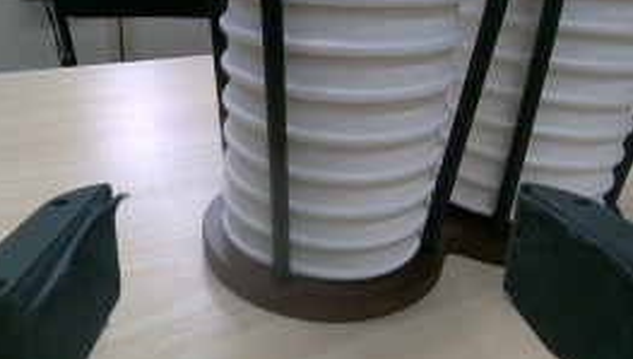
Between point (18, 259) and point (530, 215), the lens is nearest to point (18, 259).
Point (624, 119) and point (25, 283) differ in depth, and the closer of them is point (25, 283).
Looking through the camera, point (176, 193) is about 0.273 m away.
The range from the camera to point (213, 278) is 0.213 m.
